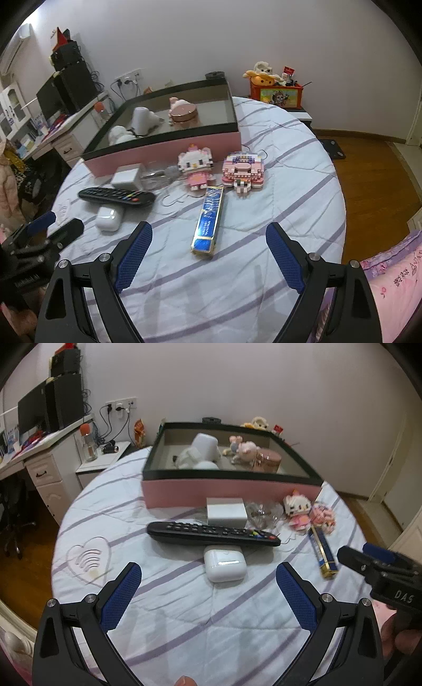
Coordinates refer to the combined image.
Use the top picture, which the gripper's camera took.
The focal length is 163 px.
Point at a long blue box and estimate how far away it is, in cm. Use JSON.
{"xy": [209, 220], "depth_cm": 16.0}
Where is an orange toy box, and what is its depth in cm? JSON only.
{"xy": [275, 94], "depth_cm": 82.3}
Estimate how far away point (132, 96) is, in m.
1.076
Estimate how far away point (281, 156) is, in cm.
21.3
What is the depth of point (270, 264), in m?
0.130
